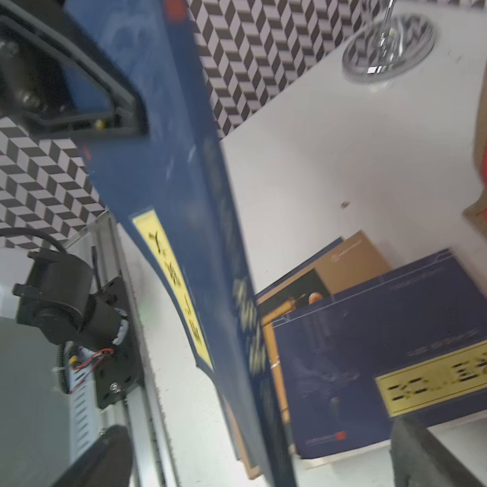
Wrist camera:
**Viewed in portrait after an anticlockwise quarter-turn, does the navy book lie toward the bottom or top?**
Top.

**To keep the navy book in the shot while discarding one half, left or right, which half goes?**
Left.

